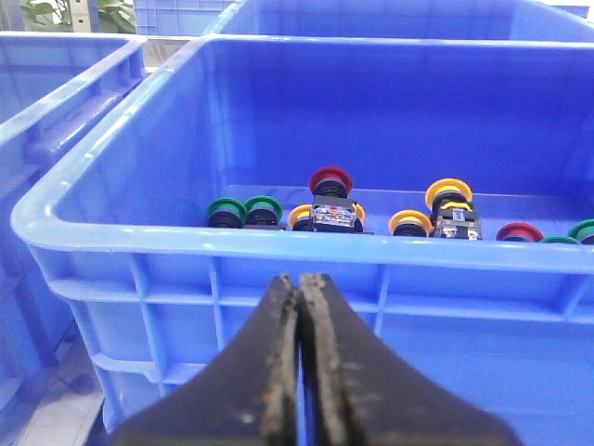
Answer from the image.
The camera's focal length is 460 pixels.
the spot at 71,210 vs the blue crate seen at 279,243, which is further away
The spot at 71,210

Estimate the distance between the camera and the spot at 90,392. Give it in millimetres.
279mm

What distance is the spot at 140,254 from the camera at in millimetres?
168mm

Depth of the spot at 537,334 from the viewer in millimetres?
186mm

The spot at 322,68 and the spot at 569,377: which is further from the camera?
The spot at 322,68

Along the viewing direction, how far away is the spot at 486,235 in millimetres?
440mm

